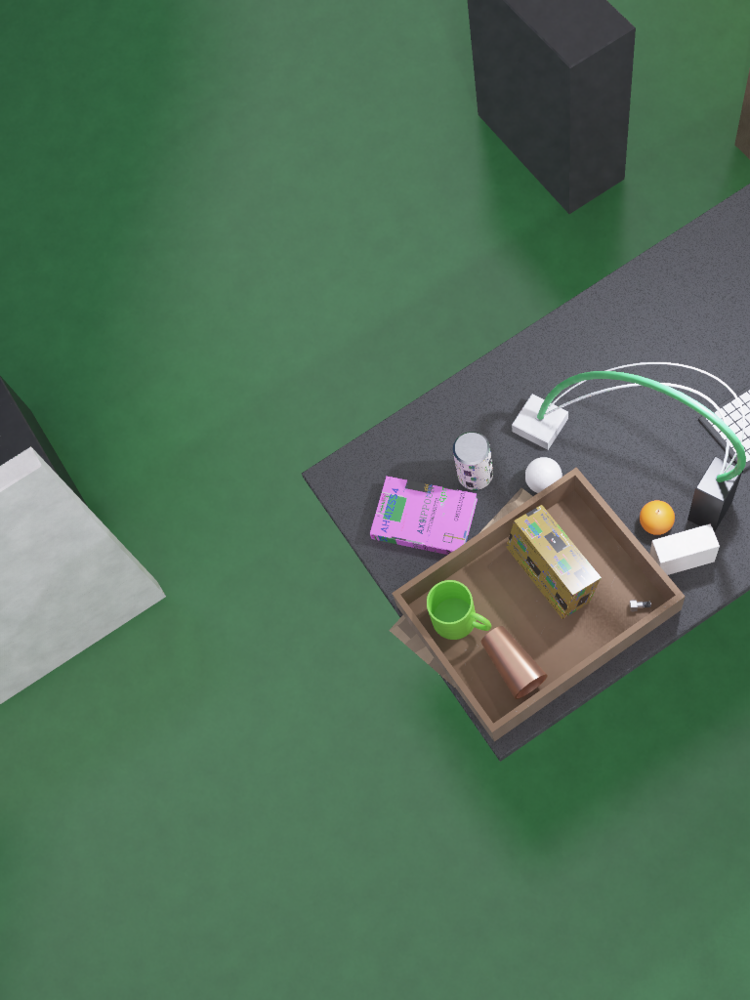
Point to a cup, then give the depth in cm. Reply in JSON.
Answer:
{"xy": [513, 662], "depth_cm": 206.5}

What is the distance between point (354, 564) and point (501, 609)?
1086 millimetres

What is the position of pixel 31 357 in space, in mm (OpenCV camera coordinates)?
(-1018, -422, 3618)

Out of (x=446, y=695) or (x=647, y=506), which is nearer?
(x=647, y=506)

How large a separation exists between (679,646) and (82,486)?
1675 mm

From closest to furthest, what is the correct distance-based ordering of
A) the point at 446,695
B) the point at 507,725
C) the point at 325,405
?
the point at 507,725 < the point at 446,695 < the point at 325,405

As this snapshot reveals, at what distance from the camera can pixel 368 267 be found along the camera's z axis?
357.4 centimetres

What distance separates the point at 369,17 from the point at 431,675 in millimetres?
2190

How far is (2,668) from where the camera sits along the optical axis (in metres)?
3.06

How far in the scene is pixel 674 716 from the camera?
295.1 cm

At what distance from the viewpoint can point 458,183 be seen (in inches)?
143.47

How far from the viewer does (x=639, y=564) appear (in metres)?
2.15

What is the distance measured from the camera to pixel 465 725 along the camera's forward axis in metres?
3.02

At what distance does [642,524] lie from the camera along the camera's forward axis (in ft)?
7.11

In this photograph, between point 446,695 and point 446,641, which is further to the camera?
point 446,695

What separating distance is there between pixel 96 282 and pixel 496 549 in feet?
6.45

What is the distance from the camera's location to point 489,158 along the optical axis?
144.19 inches

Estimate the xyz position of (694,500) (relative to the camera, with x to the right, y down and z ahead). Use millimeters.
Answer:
(550, 1, 2098)

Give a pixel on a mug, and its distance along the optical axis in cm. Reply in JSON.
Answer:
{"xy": [453, 610], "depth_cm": 217.7}
